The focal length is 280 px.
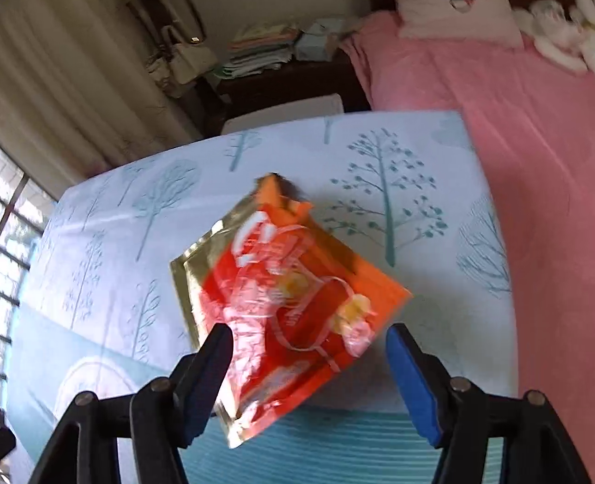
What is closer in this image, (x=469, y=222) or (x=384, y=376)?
(x=384, y=376)

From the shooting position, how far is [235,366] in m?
0.13

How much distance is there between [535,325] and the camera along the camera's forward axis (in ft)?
0.71

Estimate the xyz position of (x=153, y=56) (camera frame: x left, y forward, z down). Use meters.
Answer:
(0.474, 0.689, -0.609)

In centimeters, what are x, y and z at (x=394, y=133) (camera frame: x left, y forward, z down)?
(-8.4, 22.4, -9.6)

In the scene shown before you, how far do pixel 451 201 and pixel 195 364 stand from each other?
0.18 m

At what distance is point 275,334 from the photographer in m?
0.13

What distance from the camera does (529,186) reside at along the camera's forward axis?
0.945 feet

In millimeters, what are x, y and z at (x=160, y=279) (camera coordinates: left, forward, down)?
(117, 220, 31)

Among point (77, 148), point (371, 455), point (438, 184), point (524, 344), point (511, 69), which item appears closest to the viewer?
point (371, 455)

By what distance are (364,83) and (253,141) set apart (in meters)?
0.53

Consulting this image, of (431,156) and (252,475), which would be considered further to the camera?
(431,156)

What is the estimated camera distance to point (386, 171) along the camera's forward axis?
0.674 ft

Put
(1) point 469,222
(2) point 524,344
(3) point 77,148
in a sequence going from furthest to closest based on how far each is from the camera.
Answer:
(3) point 77,148 > (2) point 524,344 > (1) point 469,222

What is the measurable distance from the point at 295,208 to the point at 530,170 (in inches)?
14.79

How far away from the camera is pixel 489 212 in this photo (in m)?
0.16

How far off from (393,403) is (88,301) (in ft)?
0.99

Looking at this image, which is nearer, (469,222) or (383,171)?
(469,222)

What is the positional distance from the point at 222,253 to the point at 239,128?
0.62m

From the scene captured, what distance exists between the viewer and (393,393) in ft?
0.43

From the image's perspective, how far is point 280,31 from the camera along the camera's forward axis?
2.278 ft

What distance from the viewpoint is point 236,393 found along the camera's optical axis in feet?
0.42

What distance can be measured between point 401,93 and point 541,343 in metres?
0.47
